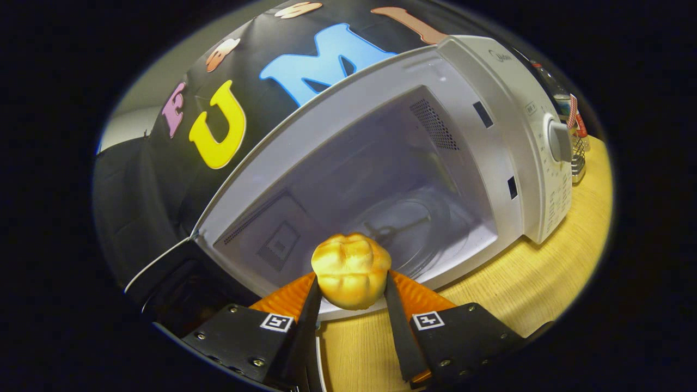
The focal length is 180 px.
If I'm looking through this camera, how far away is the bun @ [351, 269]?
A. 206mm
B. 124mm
B

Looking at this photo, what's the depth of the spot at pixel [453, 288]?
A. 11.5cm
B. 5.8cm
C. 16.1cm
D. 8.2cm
C

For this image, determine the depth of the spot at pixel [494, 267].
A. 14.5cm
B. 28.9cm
A

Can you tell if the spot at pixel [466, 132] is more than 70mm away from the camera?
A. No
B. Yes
B

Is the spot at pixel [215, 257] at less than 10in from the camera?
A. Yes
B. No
A

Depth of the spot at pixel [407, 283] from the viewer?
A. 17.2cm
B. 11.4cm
B

